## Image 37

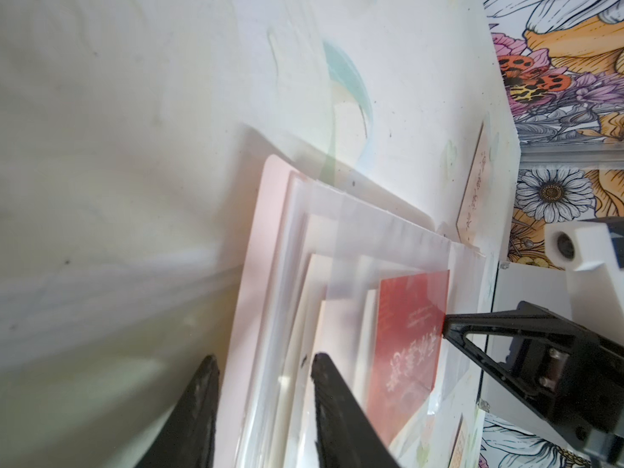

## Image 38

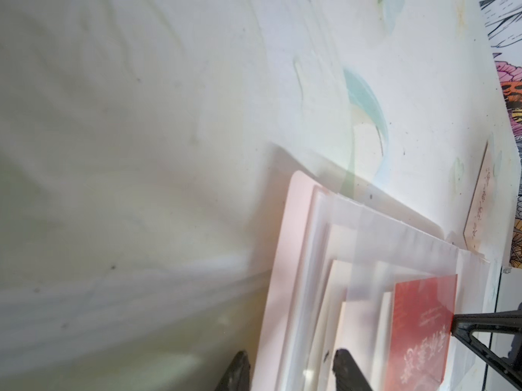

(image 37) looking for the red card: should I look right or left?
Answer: right
